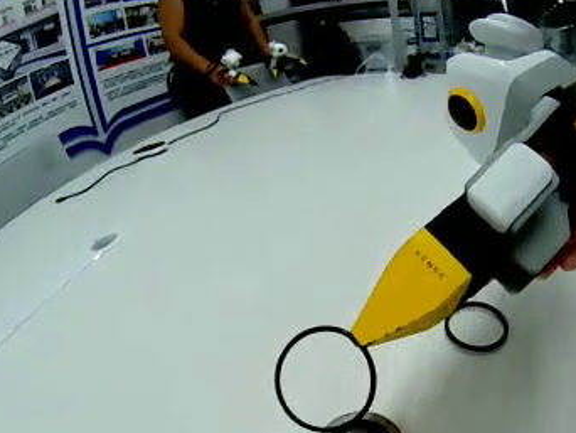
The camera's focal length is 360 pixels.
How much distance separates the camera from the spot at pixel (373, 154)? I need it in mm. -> 529 mm
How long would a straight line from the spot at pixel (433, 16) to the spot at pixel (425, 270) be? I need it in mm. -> 3719 mm
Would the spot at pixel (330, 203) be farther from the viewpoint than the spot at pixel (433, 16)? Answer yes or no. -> no
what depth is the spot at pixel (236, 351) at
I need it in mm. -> 229 mm
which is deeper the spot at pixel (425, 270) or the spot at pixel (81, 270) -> the spot at pixel (81, 270)
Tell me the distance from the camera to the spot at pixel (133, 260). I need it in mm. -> 378 mm
